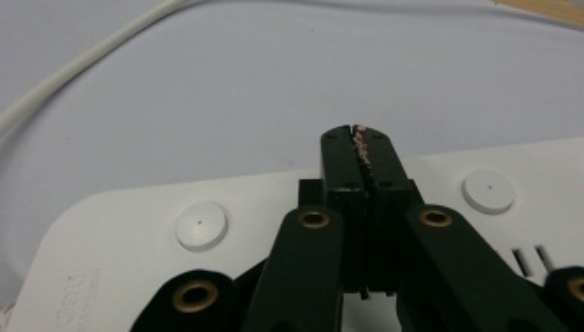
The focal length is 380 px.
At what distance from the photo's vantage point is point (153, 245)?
0.352ft

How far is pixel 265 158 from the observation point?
0.164 metres

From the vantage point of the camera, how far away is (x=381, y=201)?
72 mm

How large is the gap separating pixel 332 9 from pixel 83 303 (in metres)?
0.209

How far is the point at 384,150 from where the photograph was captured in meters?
0.086

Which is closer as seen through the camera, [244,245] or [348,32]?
[244,245]

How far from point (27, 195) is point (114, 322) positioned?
3.87 inches

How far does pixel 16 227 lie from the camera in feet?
0.506

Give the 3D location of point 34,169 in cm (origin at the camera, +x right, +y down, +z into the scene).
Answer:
(-11.1, 0.1, 17.3)

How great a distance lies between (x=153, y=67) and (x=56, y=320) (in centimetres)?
15.1

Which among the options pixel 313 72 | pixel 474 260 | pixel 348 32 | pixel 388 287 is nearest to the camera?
pixel 474 260

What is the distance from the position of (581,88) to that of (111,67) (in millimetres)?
246

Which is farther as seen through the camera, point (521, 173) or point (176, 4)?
point (176, 4)

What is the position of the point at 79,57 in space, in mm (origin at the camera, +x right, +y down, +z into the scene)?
(-119, -61, 220)

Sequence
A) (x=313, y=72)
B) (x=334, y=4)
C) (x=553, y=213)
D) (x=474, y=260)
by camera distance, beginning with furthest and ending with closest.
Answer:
(x=334, y=4) > (x=313, y=72) > (x=553, y=213) > (x=474, y=260)

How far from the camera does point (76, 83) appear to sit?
0.211m

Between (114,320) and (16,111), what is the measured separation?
14.9cm

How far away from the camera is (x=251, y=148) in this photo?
0.554 ft

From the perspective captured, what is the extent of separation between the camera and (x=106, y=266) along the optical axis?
0.344ft

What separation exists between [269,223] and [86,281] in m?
0.048

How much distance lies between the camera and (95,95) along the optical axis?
0.203 m

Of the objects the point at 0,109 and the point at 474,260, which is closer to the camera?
the point at 474,260

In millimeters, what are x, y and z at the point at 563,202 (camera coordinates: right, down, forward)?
(77, 11, 102)
